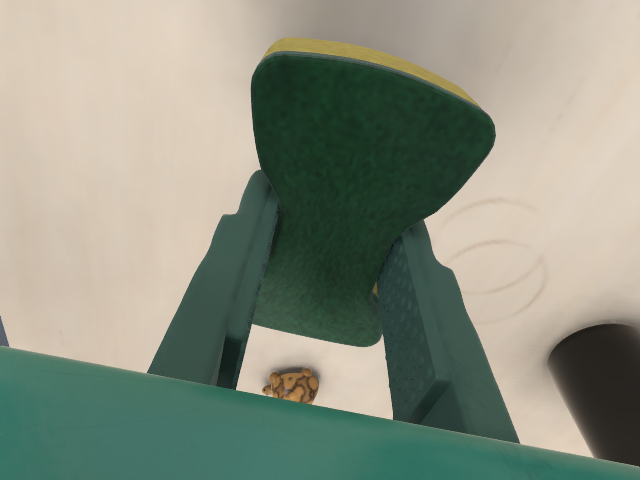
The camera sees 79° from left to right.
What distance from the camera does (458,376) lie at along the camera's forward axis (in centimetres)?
7.4

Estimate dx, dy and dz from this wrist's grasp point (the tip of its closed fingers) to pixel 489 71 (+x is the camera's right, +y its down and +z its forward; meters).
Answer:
(0.074, -0.062, 0.033)

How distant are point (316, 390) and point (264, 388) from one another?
43 mm

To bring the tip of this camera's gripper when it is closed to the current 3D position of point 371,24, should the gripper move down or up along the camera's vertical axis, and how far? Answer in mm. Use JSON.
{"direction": "up", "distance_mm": 79}

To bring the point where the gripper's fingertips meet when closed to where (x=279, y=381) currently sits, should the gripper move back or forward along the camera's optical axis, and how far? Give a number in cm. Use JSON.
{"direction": "forward", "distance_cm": 15.5}

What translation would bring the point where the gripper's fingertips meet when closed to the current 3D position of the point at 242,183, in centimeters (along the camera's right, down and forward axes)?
(-4.8, -1.6, 7.0)

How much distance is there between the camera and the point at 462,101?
95 mm

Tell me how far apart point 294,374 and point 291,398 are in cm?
1.8

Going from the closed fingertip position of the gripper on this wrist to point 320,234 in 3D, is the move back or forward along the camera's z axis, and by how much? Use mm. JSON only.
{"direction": "back", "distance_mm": 27}

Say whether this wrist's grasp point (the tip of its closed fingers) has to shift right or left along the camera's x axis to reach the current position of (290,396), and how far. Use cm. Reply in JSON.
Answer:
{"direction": "left", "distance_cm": 2.7}

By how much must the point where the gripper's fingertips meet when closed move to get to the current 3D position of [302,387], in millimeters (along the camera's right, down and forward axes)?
(-18, 128, 148)

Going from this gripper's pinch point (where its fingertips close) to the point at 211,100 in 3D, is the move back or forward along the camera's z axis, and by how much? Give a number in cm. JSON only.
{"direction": "forward", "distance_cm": 4.5}

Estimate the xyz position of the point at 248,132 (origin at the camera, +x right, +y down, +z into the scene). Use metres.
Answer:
(-0.037, -0.055, 0.199)

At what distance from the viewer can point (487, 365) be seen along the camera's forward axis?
3.13 inches

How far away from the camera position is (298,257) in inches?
4.84

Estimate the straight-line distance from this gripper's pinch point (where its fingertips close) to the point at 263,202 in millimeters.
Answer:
43

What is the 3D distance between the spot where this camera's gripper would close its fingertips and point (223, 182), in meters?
0.093

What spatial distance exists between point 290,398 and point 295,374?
1.8 cm

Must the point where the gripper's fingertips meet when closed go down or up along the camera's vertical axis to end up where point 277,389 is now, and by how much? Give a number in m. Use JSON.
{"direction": "down", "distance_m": 0.131}

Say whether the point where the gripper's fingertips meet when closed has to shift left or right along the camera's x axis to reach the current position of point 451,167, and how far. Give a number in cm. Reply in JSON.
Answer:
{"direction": "right", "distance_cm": 3.0}
